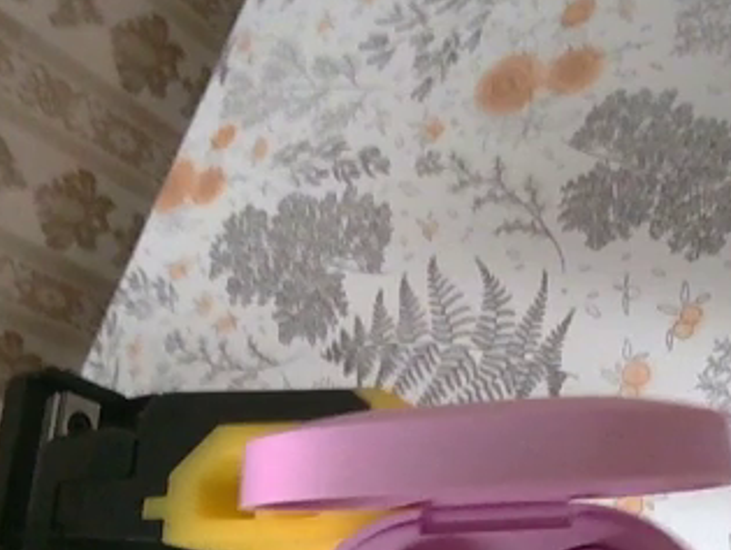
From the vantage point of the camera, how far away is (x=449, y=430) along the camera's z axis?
0.301 feet

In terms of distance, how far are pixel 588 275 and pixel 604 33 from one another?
0.473 feet

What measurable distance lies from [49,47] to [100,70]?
0.150ft

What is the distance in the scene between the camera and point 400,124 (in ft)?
1.900

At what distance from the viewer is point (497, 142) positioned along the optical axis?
52.7cm

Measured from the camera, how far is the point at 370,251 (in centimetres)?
55.2

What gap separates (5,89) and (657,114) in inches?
18.48

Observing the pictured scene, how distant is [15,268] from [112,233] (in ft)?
0.295

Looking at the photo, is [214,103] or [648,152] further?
[214,103]

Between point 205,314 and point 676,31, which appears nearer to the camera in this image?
point 676,31

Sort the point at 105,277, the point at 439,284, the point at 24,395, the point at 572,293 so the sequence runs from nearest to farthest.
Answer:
the point at 24,395, the point at 572,293, the point at 439,284, the point at 105,277

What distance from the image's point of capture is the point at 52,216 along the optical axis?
0.725 meters

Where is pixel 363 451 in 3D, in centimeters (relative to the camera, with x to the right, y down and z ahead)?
(0.0, 1.9, 9.5)

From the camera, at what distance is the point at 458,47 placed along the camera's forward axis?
0.575 m

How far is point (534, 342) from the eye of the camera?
46.2cm

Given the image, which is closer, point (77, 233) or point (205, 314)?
point (205, 314)

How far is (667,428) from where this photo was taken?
3.62 inches

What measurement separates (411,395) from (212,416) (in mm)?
352

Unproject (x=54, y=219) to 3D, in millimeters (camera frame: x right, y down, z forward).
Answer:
(-248, -44, 727)

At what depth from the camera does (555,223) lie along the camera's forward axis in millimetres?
482

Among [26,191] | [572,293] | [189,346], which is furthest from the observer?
[26,191]

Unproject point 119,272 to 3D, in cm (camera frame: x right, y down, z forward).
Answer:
(-21.0, -0.1, 77.8)

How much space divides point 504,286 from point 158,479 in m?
0.359
